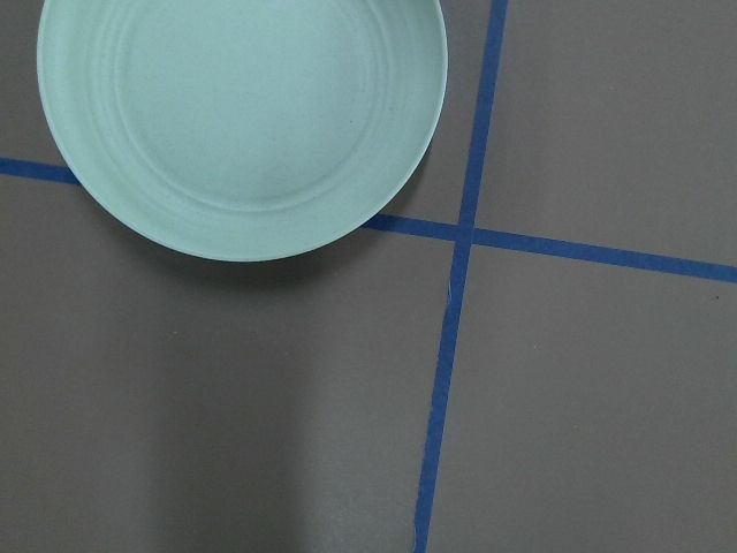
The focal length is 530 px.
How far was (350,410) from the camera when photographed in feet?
1.098

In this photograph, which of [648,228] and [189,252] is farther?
[648,228]

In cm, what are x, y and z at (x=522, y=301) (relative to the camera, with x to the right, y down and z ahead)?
(9.8, 1.7, 33.8)

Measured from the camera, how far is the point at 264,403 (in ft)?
1.091

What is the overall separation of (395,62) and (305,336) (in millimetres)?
177

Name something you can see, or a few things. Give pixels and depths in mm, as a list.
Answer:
- green plate (243,115): 325 mm

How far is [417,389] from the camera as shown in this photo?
33.6 cm

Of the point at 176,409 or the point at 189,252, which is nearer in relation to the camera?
the point at 189,252

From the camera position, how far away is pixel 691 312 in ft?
1.121

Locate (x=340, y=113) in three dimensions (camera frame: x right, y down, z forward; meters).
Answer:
(-0.018, -0.099, 0.328)

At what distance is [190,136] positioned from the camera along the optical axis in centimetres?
32.3

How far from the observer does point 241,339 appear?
33.2 cm

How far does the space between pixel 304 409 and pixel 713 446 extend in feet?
0.870

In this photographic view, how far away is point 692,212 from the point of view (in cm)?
34.1

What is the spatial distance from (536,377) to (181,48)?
0.983 ft

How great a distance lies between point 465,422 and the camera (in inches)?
13.27

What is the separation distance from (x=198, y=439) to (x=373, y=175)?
19.6cm
